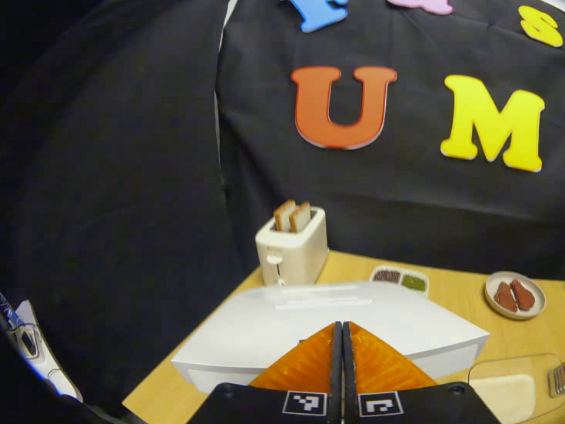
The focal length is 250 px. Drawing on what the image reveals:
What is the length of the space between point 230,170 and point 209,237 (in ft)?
0.874

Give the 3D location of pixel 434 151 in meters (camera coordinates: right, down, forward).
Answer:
(0.398, -0.196, 0.549)

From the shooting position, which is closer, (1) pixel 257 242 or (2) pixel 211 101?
(1) pixel 257 242

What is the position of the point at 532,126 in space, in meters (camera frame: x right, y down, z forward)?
(0.658, -0.299, 0.368)

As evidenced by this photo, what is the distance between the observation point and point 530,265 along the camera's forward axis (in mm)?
476

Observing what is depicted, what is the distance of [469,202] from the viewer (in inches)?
21.12

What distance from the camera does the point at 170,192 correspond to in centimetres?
69.6

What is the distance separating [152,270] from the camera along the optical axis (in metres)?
0.687

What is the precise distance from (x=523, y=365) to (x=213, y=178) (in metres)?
1.000

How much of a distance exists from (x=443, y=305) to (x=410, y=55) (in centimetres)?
75.2

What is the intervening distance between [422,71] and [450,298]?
0.687 meters

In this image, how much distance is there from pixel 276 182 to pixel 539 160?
2.677 ft

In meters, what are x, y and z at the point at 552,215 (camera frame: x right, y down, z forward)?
(0.804, -0.005, 0.400)

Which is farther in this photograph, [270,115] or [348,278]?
[270,115]

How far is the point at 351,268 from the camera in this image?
61.2cm

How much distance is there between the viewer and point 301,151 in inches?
27.75

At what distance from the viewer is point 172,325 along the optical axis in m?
0.752

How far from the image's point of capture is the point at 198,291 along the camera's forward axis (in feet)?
2.720

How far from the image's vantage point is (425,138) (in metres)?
0.550

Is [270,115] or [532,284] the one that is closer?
[532,284]

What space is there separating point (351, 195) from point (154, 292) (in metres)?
0.724
